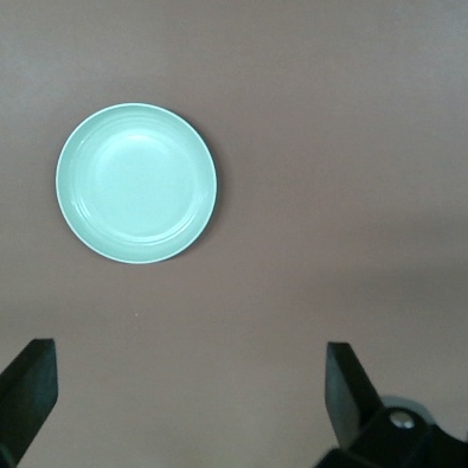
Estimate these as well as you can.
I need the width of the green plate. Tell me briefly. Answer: I'd say 199 mm.
